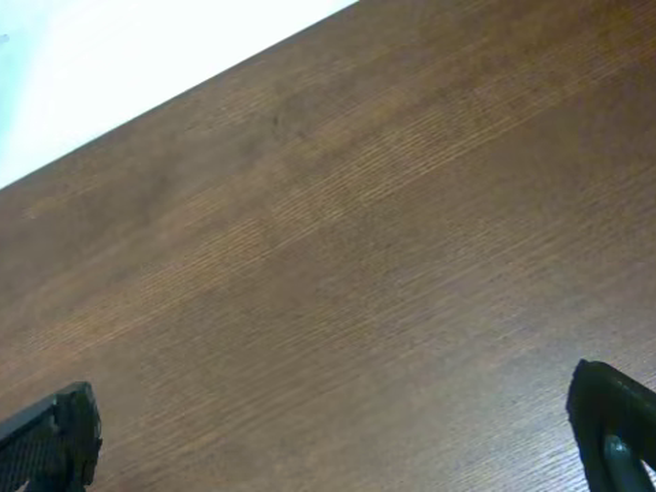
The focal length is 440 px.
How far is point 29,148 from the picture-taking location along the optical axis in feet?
1.100

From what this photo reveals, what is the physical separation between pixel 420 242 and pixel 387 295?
45 millimetres

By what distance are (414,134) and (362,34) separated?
9.1 cm

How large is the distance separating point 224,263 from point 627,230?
0.934 ft

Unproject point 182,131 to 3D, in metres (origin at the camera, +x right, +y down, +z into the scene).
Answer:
(-0.114, -0.089, 0.341)

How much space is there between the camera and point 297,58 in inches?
13.61

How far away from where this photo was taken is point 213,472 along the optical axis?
30.1 centimetres

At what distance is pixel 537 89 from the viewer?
33.2cm

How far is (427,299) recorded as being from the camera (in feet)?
1.024

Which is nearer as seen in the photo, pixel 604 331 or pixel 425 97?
pixel 604 331

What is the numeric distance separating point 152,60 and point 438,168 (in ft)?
0.755

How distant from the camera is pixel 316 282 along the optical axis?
318mm

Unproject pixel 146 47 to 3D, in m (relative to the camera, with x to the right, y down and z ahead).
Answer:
(-0.137, -0.151, 0.329)

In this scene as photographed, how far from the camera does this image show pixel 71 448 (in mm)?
85

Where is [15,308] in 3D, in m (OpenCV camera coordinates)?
(-0.238, 0.047, 0.326)

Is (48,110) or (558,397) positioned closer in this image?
(558,397)

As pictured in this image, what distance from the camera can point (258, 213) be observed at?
1.076 feet

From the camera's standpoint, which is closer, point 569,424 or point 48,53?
point 569,424

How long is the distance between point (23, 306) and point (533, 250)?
1.237 ft

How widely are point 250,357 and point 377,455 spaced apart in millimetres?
108

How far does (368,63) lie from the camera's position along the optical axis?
1.122ft
